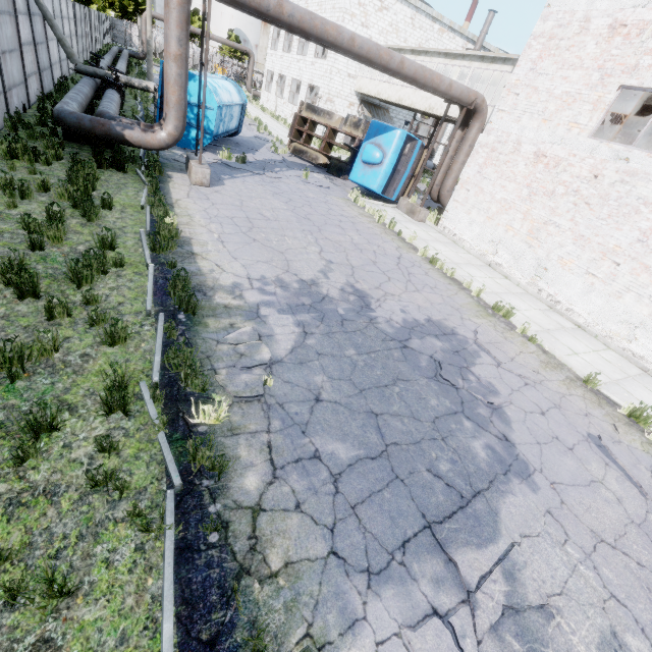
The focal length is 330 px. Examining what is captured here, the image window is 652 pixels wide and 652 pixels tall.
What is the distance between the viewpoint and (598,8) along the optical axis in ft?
32.4

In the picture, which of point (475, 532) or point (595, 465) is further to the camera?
point (595, 465)

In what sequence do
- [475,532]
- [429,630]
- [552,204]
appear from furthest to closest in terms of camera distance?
[552,204] → [475,532] → [429,630]

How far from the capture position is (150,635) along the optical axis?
2494mm

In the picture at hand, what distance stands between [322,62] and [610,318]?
96.4 feet

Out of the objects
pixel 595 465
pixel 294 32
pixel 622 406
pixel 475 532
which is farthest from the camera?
pixel 294 32

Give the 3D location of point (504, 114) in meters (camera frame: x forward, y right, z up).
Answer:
(12.52, 6.87, 8.12)

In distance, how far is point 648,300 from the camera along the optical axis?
30.0ft

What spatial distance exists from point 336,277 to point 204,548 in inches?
253

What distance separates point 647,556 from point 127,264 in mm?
9297

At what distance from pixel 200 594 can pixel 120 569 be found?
70 centimetres

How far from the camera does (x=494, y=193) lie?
12992 mm

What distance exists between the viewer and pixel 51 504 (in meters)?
2.96

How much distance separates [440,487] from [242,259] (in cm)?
613

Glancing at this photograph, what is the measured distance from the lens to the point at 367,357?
19.9 ft

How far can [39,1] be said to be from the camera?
1266 cm

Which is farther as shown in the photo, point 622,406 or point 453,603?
point 622,406

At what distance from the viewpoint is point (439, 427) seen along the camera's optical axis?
5.13 meters

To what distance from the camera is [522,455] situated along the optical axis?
16.9 ft

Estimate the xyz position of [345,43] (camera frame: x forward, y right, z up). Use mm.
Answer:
(10211, 622, 8855)

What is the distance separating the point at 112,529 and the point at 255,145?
830 inches

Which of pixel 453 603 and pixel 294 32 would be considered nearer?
pixel 453 603

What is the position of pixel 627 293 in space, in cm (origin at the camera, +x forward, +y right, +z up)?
(953, 880, 94)
